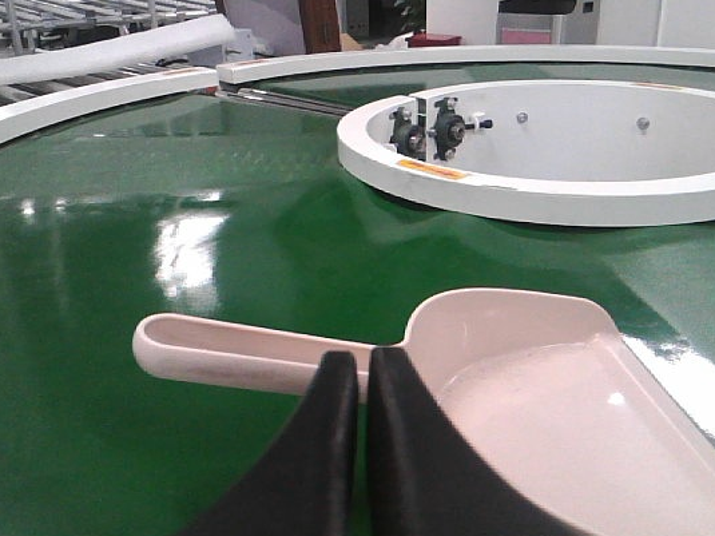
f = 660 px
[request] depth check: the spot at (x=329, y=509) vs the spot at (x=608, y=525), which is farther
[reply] spot at (x=608, y=525)
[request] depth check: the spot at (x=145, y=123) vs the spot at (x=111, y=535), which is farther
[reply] spot at (x=145, y=123)
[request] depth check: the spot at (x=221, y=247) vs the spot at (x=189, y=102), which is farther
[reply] spot at (x=189, y=102)
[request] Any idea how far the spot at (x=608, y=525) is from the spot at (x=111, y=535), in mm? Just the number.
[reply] 226
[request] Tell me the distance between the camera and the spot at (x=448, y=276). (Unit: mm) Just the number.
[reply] 544
